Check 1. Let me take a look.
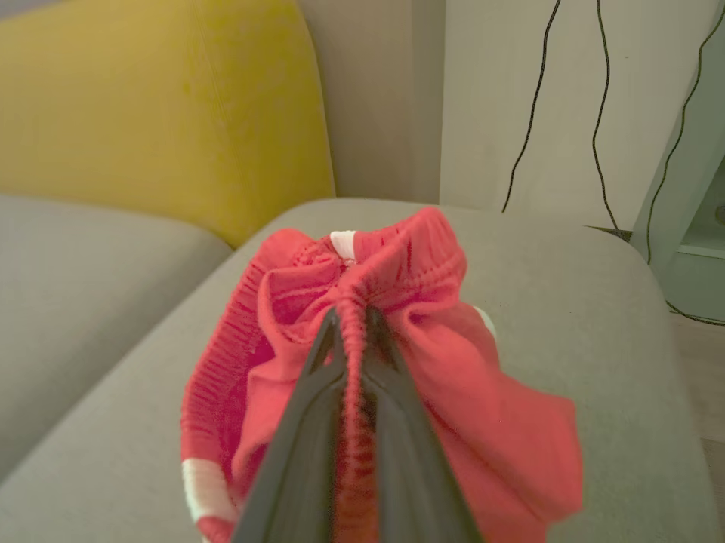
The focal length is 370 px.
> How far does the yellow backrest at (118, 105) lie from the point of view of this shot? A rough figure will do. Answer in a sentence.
Along the camera's viewing axis, the yellow backrest at (118, 105) is 60 cm out.
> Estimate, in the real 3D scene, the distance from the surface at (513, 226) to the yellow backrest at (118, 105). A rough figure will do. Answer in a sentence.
The straight-line distance between the surface at (513, 226) and the yellow backrest at (118, 105) is 65 cm.
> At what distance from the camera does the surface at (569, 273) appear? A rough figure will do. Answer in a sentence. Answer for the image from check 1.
The surface at (569, 273) sits 39 cm from the camera.
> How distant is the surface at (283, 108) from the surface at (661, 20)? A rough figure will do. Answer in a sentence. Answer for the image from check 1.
The estimated distance from the surface at (283, 108) to the surface at (661, 20) is 74 cm.
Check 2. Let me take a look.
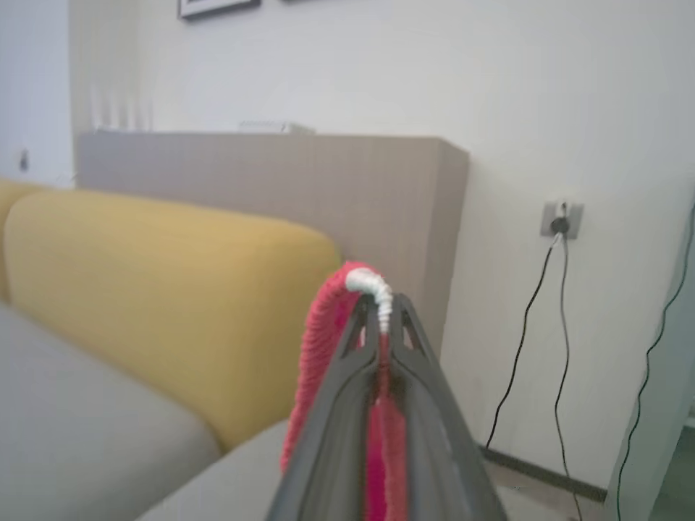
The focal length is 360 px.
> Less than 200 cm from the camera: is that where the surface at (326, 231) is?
Yes.
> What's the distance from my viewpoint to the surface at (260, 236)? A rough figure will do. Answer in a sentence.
From the viewpoint of this photo, the surface at (260, 236) is 67 cm away.
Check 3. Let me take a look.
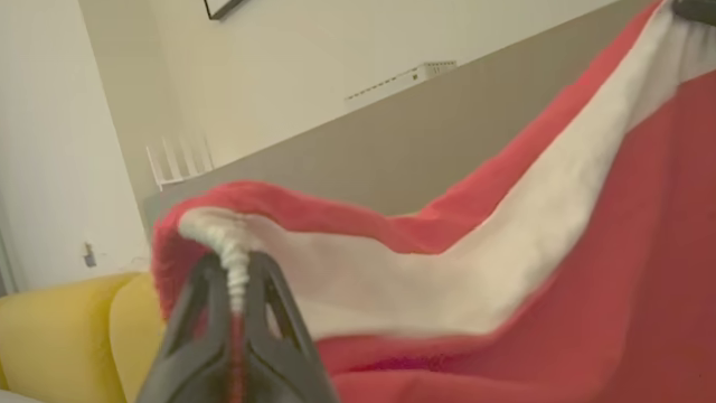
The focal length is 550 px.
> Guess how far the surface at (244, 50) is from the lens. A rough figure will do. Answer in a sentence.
The z-distance from the camera to the surface at (244, 50) is 164 cm.
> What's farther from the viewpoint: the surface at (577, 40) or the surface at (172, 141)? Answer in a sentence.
Comparing how far the surface at (577, 40) and the surface at (172, 141) are from the camera, the farther is the surface at (172, 141).
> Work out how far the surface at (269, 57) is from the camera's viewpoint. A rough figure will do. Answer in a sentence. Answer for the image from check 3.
The camera sees the surface at (269, 57) at a depth of 158 cm.
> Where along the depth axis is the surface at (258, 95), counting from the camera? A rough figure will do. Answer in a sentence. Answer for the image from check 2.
The camera sees the surface at (258, 95) at a depth of 128 cm.
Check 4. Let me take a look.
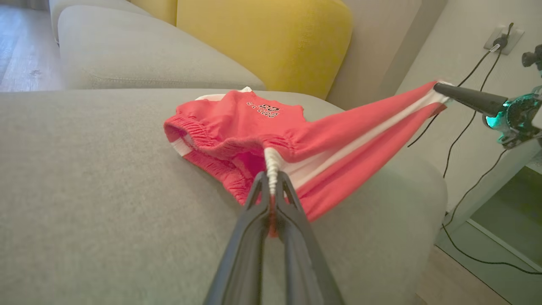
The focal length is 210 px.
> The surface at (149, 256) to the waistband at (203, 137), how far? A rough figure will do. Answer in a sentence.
In the real scene, the surface at (149, 256) and the waistband at (203, 137) are separated by 10 cm, point to point.
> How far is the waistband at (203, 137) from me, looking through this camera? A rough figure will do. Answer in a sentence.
The camera sees the waistband at (203, 137) at a depth of 19 cm.
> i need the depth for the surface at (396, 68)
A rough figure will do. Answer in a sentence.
In this image, the depth of the surface at (396, 68) is roughly 85 cm.
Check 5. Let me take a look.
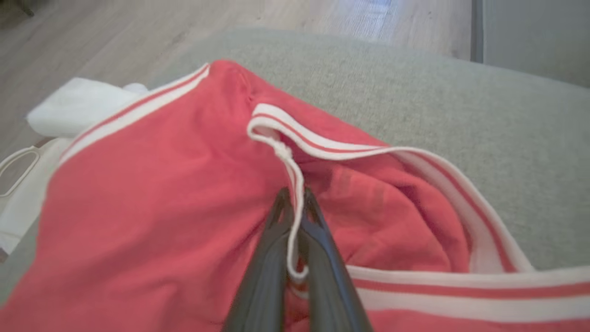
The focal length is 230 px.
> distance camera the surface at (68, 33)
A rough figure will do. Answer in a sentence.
The image puts the surface at (68, 33) at a depth of 82 cm.
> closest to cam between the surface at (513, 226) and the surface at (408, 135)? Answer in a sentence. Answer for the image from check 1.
Looking at the surface at (513, 226) and the surface at (408, 135), the camera sits closer to the surface at (513, 226).
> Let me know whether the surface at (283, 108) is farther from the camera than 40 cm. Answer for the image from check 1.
Yes.
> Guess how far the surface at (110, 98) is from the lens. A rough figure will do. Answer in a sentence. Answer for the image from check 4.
From the lens, the surface at (110, 98) is about 29 cm away.
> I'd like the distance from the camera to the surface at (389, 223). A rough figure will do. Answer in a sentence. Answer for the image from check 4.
The distance from the camera to the surface at (389, 223) is 26 cm.
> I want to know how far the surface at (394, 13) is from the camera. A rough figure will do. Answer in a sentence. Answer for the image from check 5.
The camera is separated from the surface at (394, 13) by 82 cm.
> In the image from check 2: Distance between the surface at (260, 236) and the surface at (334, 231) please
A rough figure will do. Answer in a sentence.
Between the surface at (260, 236) and the surface at (334, 231), the distance is 26 cm.
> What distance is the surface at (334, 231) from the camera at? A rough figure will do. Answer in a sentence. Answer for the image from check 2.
From where the picture was taken, the surface at (334, 231) is about 90 cm away.
